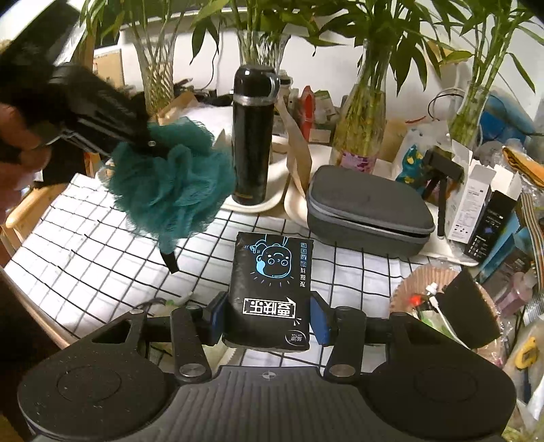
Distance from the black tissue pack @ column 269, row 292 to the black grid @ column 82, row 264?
Approx. 371 millimeters

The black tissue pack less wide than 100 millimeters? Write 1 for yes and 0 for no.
1

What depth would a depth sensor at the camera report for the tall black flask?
Approx. 300 millimeters

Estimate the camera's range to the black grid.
Approx. 336 millimeters

